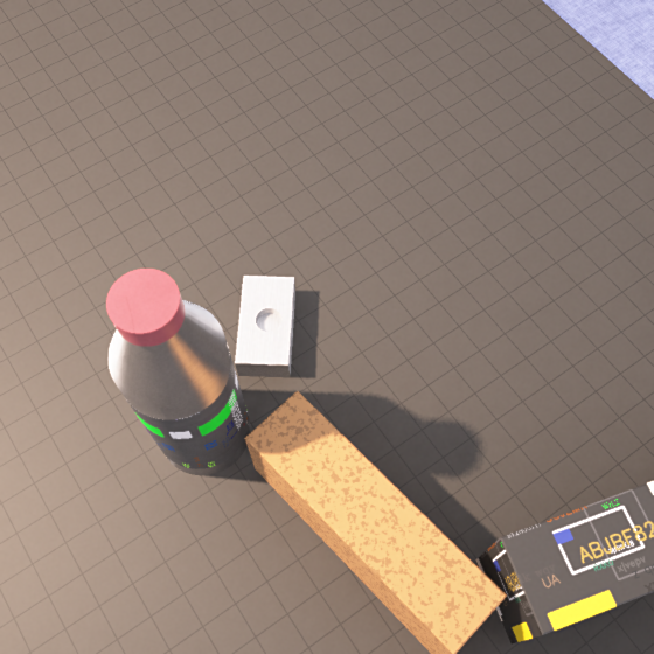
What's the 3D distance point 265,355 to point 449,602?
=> Approx. 18cm
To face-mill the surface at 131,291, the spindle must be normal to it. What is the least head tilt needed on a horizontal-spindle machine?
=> Approx. 90 degrees
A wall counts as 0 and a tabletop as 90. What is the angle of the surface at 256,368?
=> Approx. 2 degrees
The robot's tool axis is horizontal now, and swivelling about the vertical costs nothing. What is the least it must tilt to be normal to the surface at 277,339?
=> Approx. 90 degrees
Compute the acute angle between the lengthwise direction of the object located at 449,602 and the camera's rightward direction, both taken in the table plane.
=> Approx. 46 degrees
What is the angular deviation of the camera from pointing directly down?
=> Approx. 25 degrees
